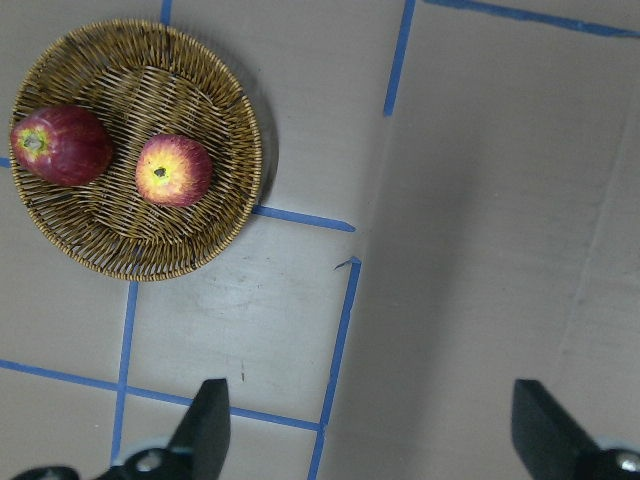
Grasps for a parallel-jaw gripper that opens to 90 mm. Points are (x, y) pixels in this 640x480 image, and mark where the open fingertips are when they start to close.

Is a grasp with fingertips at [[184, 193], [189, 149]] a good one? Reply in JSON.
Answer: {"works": false, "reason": "too_narrow"}

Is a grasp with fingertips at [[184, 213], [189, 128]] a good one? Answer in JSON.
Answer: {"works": true}

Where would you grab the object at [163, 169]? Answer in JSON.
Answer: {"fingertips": [[173, 123], [182, 216]]}

